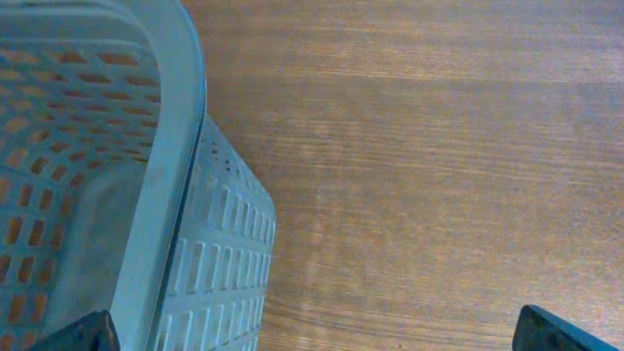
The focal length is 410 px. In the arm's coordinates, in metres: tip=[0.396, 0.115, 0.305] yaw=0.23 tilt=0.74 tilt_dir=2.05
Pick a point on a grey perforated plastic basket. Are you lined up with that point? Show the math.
Grey perforated plastic basket: pixel (97, 205)
Where the gripper would land if lowered straight down: (386, 303)
Error right in the image: about -0.316 m
Error up in the image: about 0.100 m
Image right, in the arm's axes = (cos(yaw), sin(yaw)) = (cos(0.23), sin(0.23)) = (0.974, 0.228)
Image up, in the arm's axes = (-sin(yaw), cos(yaw)) = (-0.228, 0.974)
Move = error right * image right + error up * image up = -0.316 * (0.974, 0.228) + 0.100 * (-0.228, 0.974) = (-0.331, 0.025) m
Goal = tip + move = (0.396, 0.115) + (-0.331, 0.025) = (0.065, 0.140) m
Distance to move = sqrt((-0.331)^2 + 0.025^2) = 0.332 m
Lined up (within 0.02 m)? 0.332 >= 0.02, so no
